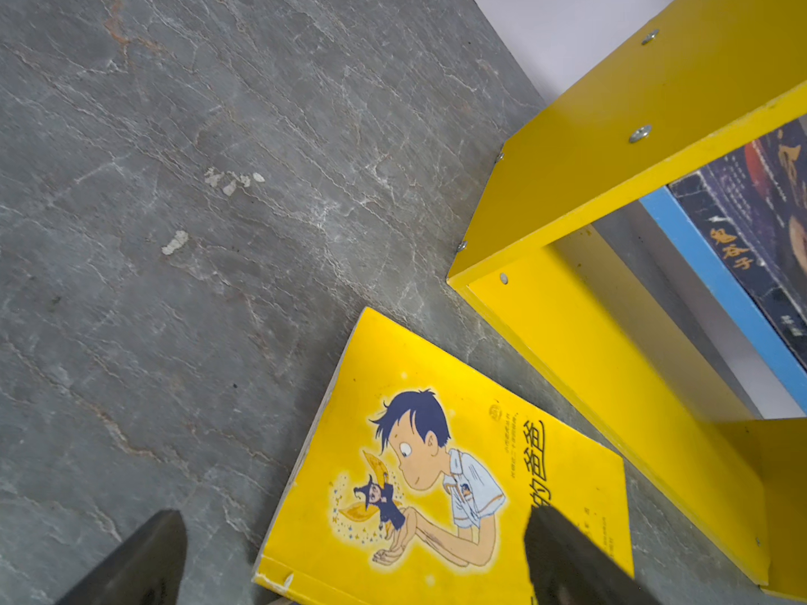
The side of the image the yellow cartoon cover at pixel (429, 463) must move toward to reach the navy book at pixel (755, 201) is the right.
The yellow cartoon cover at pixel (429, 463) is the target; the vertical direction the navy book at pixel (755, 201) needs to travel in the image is down.
